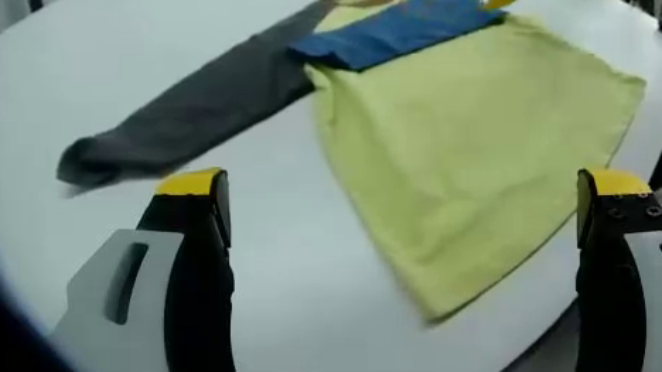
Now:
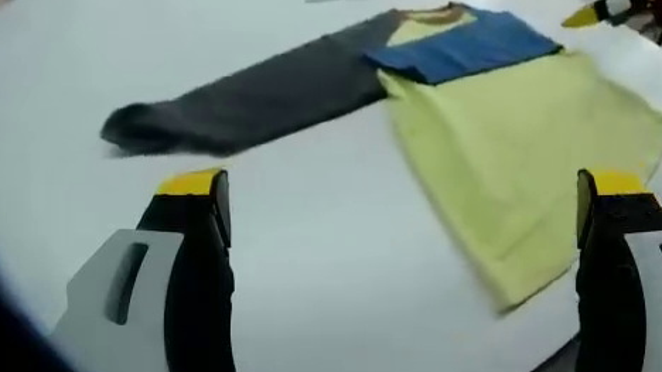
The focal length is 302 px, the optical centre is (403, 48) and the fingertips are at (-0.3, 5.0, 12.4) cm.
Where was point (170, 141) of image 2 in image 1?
[115, 171]
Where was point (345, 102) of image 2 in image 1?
[272, 102]
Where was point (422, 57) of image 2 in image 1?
[349, 43]
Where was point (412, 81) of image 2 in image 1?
[336, 69]
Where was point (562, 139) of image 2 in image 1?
[508, 116]
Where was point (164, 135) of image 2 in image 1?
[109, 166]
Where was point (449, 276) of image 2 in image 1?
[374, 285]
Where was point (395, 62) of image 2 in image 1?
[320, 52]
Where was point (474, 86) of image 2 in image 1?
[403, 68]
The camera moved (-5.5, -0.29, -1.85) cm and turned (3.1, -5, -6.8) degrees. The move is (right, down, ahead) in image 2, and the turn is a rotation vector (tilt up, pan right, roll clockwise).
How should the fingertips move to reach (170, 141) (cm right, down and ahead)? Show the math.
Same point in image 1: (115, 171)
Lens distortion: too large to triangulate
Depth ≈ 20.2 cm
Right of the camera ≈ -21.1 cm
Down from the camera ≈ 8.4 cm
From the fingertips = (right, down, depth) - fingertips = (-21.1, 8.4, 20.2) - (-0.3, 5.0, 12.4) = (-20.8, 3.4, 7.8) cm
Between the fingers? no
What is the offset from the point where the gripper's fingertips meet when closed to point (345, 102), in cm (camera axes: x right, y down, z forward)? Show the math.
Same point in image 1: (272, 102)
Lens distortion: too large to triangulate
Depth ≈ 29.1 cm
Right of the camera = (x - centre x) · depth / focal length = (345 - 403) · 29.1 / 302 = -5.6 cm
Down from the camera = (y - centre y) · depth / focal length = (102 - 48) · 29.1 / 302 = 5.2 cm
From the fingertips = (right, down, depth) - fingertips = (-5.6, 5.2, 29.1) - (-0.3, 5.0, 12.4) = (-5.3, 0.2, 16.7) cm
Between the fingers? no
